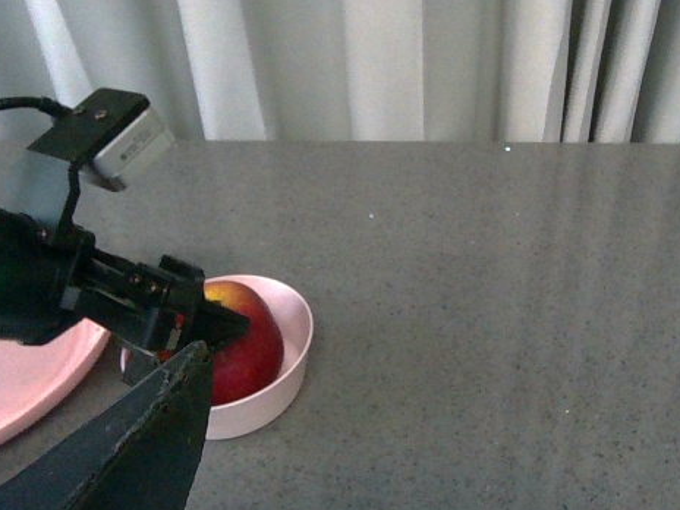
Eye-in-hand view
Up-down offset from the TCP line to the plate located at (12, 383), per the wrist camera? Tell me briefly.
Moving 21.7 centimeters down aligns it.
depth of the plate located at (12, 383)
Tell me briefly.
39.1 centimeters from the camera.
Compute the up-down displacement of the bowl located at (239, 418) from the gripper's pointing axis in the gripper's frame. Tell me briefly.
You need 19.5 centimeters down.
